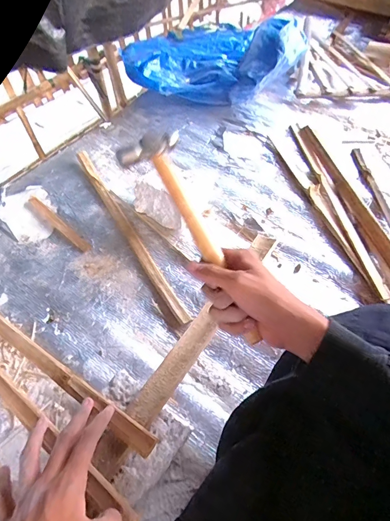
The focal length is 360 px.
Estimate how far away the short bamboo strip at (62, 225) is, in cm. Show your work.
Endpoints: (28, 199), (90, 250)
Physical size ≈ 16.2 cm
Apparent size = √((90 - 28)² + (250 - 199)²) = 80 px
Distance from the camera = focal length × physical size / apparent size = 360 × 16.2 / 80 = 72.9 cm
